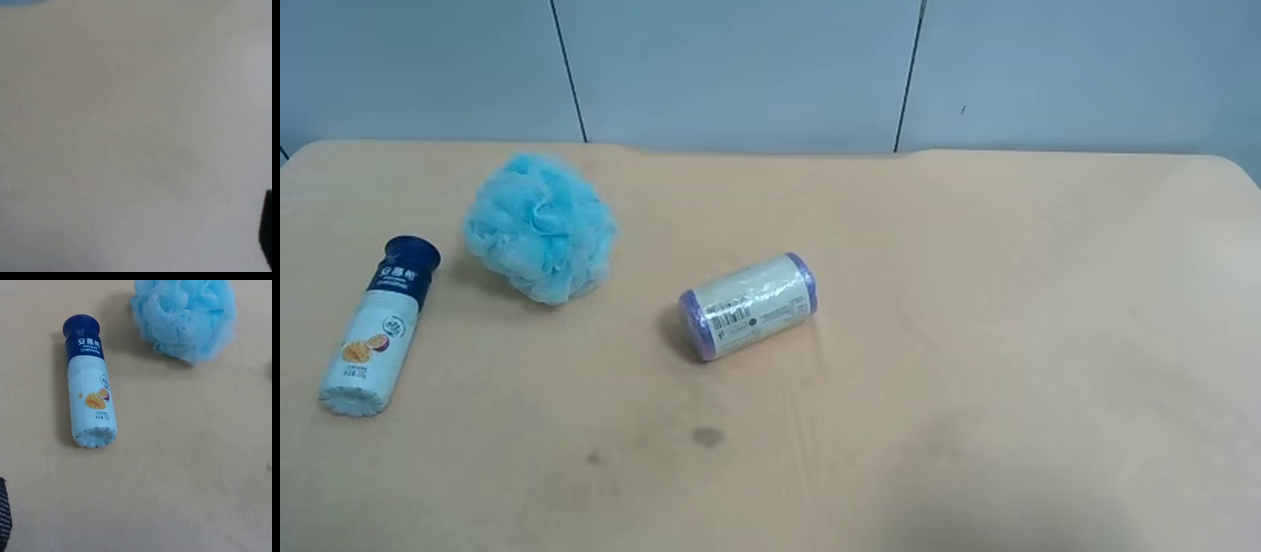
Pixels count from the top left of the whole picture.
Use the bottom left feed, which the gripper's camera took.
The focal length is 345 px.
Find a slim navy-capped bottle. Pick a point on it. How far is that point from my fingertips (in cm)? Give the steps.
Where the fingertips would meet: pixel (151, 497), depth ~ 12.0 cm
Slim navy-capped bottle: pixel (91, 384), depth ~ 38.7 cm
Ahead = object depth - fingertip depth = 38.7 - 12.0 = 26.7 cm
Right of the fingertips ~ -5.9 cm
Down from the fingertips ~ -6.4 cm
Distance = sqrt(ahead**2 + right**2 + down**2) = sqrt(26.7**2 + (-5.9)**2 + (-6.4)**2) = 28.1 cm
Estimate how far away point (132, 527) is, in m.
0.352
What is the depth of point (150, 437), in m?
0.410
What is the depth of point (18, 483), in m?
0.370
